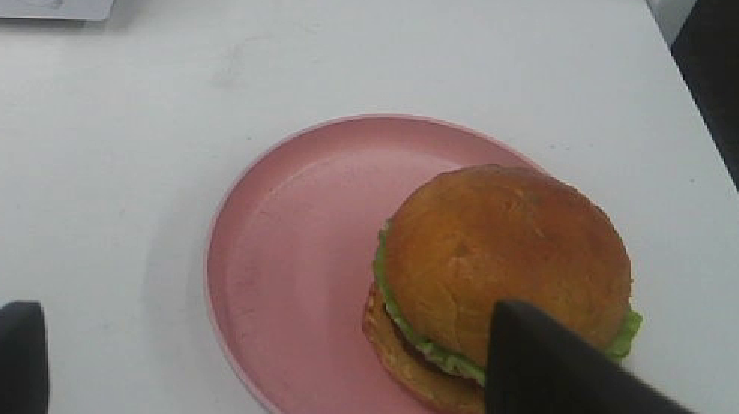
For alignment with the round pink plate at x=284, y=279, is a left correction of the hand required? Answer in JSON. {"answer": false}
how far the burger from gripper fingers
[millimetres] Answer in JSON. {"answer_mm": 200}
